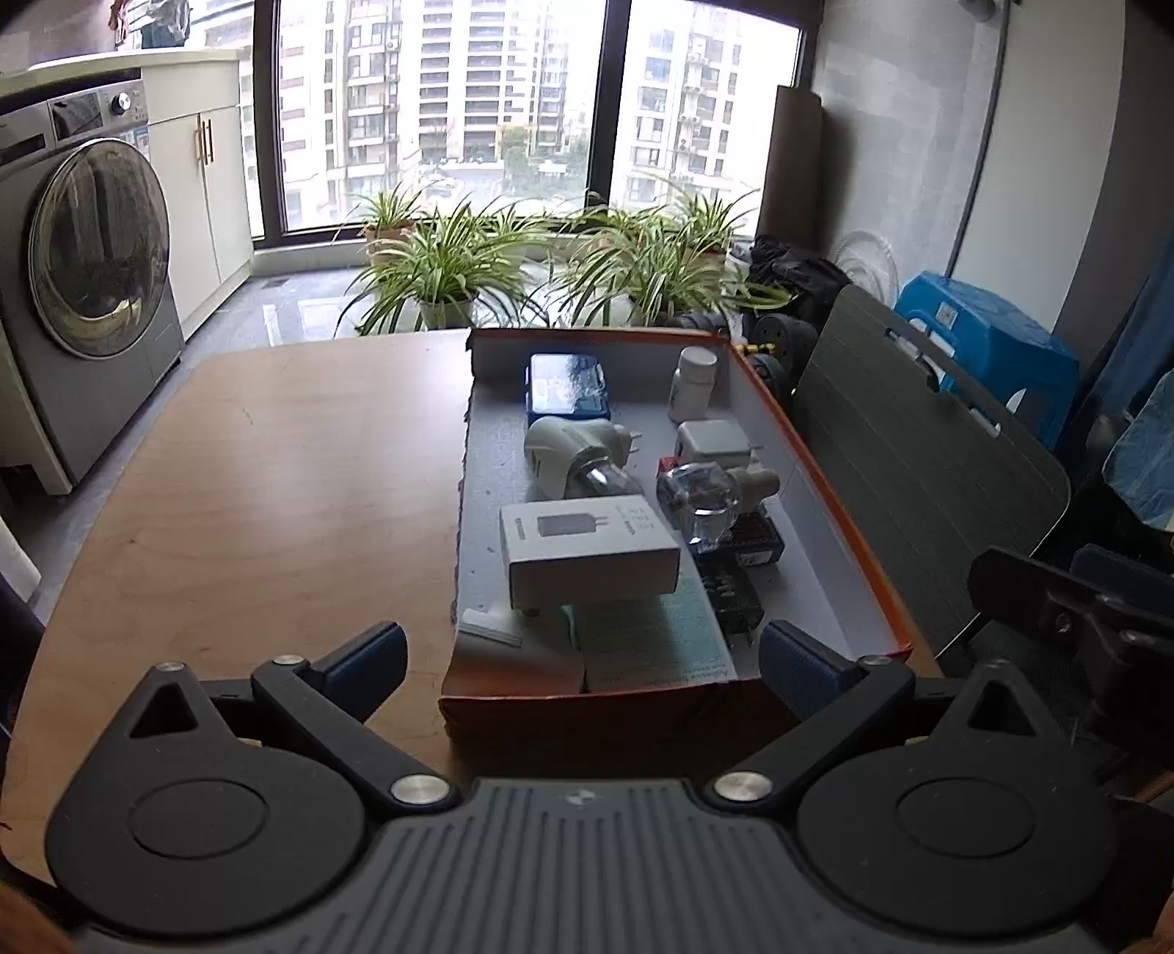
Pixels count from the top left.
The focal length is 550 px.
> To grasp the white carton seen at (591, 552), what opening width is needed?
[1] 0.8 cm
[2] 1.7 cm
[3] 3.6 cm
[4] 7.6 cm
[4]
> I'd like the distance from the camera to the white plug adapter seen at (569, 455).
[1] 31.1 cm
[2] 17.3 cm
[1]
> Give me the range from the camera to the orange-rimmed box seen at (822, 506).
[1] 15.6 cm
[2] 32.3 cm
[2]
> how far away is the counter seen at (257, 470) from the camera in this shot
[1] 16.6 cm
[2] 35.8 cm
[2]
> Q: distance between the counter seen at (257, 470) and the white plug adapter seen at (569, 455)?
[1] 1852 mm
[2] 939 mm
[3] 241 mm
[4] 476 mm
[3]
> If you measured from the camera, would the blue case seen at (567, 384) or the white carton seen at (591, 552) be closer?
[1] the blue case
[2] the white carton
[2]
